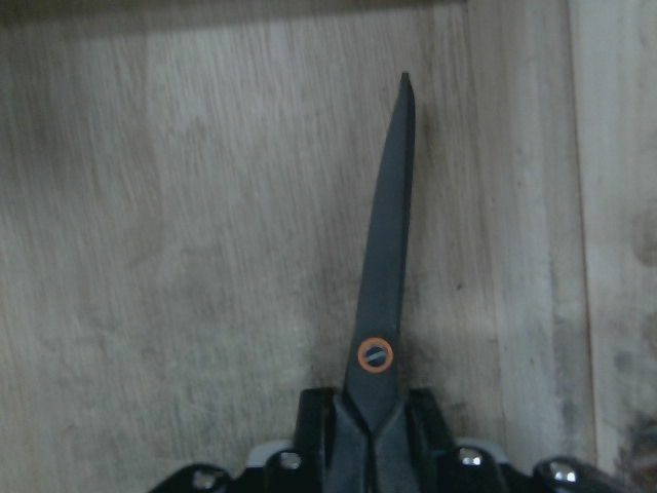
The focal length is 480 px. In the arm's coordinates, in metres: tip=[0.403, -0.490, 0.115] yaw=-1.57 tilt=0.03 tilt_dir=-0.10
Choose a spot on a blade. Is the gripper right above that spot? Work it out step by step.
Blade: pixel (390, 226)
Spot straight below the gripper: (365, 418)
Offset right in the picture ≈ 0.008 m
Offset up in the picture ≈ 0.065 m
Picture right, in the arm's axes = (cos(yaw), sin(yaw)) = (cos(-1.57), sin(-1.57)) = (0.001, -1.000)
Picture up, in the arm's axes = (-sin(yaw), cos(yaw)) = (1.000, 0.001)
Move = offset right × picture right + offset up × picture up = 0.008 × (0.001, -1.000) + 0.065 × (1.000, 0.001) = (0.065, -0.008) m
New position = tip + move = (0.403, -0.490) + (0.065, -0.008) = (0.468, -0.498) m
Length of the move = √(0.065² + (-0.008)²) = 0.065 m
Lined up (within 0.02 m)? 0.065 ≥ 0.02, so no
